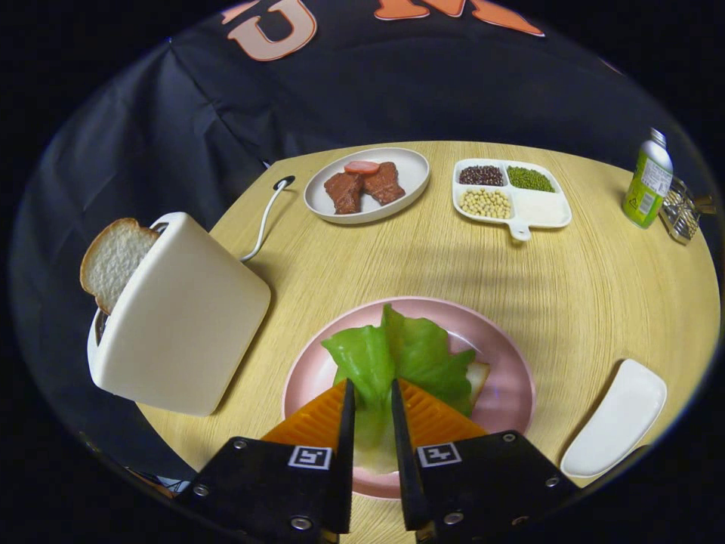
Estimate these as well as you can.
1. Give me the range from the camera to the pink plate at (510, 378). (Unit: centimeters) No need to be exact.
15 centimeters
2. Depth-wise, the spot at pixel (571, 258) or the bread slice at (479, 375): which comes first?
The bread slice at (479, 375)
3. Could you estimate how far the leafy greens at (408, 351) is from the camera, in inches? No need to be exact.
6 inches
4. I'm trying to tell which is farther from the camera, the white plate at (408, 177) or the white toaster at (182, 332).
The white plate
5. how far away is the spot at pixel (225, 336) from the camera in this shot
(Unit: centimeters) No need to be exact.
23 centimeters
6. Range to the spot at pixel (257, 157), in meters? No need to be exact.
0.83 meters
